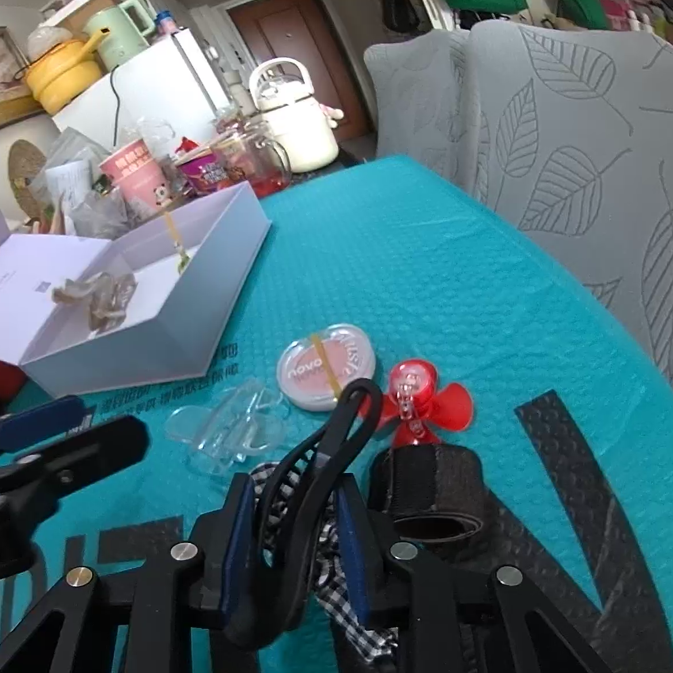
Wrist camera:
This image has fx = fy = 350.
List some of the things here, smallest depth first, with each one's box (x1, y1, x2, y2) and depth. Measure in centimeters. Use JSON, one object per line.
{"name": "black elastic band", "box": [369, 443, 491, 544], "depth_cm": 10.2}
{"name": "red fan propeller", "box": [379, 359, 473, 448], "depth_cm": 13.8}
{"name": "white kettle", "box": [248, 58, 339, 173], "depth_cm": 40.0}

